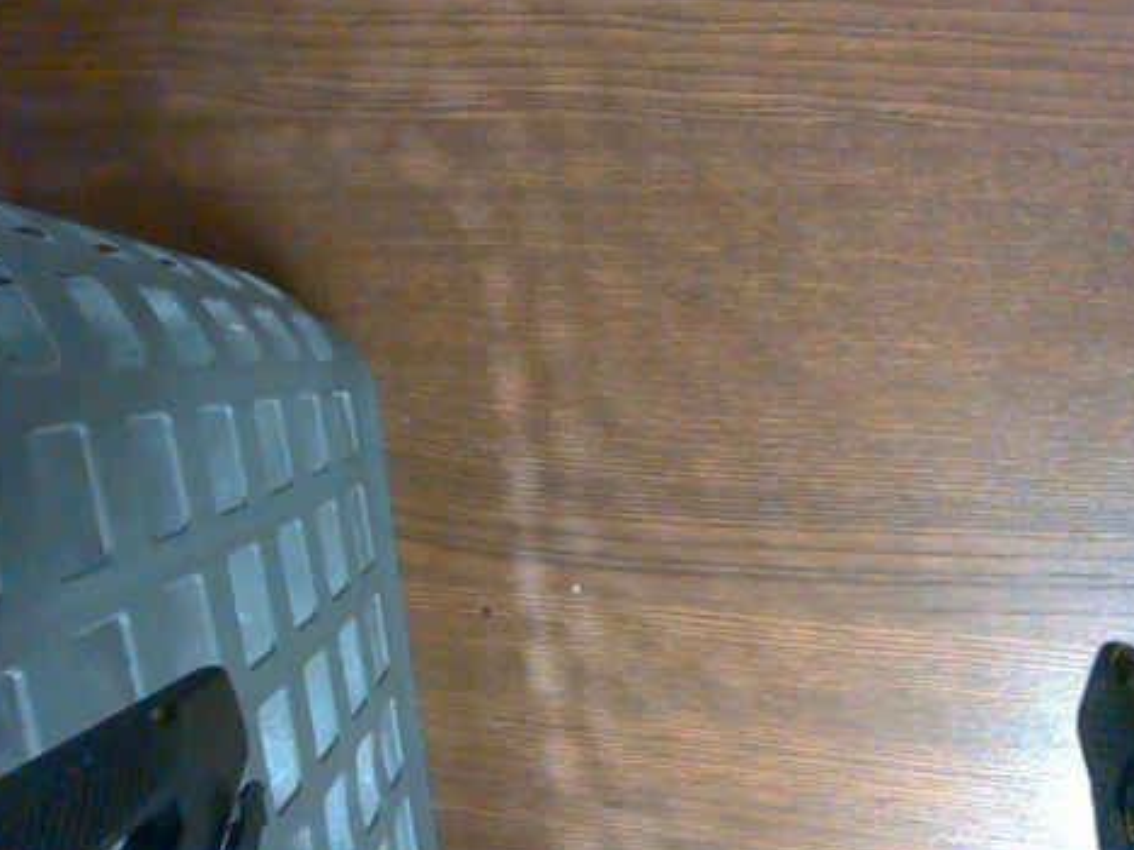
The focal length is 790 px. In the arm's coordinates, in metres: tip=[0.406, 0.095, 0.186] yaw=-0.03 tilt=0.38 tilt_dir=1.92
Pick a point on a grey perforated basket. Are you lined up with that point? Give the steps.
Grey perforated basket: pixel (127, 492)
Going straight down, the gripper lands at: (717, 467)
Error right in the image: about -0.106 m
Error up in the image: about 0.015 m (as if seen from straight overhead; perspective puts the point's pixel below the landing spot)
Image right, in the arm's axes = (cos(yaw), sin(yaw)) = (cos(-0.03), sin(-0.03)) = (1.000, -0.030)
Image up, in the arm's axes = (-sin(yaw), cos(yaw)) = (0.030, 1.000)
Move = error right * image right + error up * image up = -0.106 * (1.000, -0.030) + 0.015 * (0.030, 1.000) = (-0.106, 0.018) m
Goal = tip + move = (0.406, 0.095) + (-0.106, 0.018) = (0.300, 0.113) m
Distance to move = sqrt((-0.106)^2 + 0.018^2) = 0.108 m
Lined up (within 0.02 m)? 0.108 >= 0.02, so no
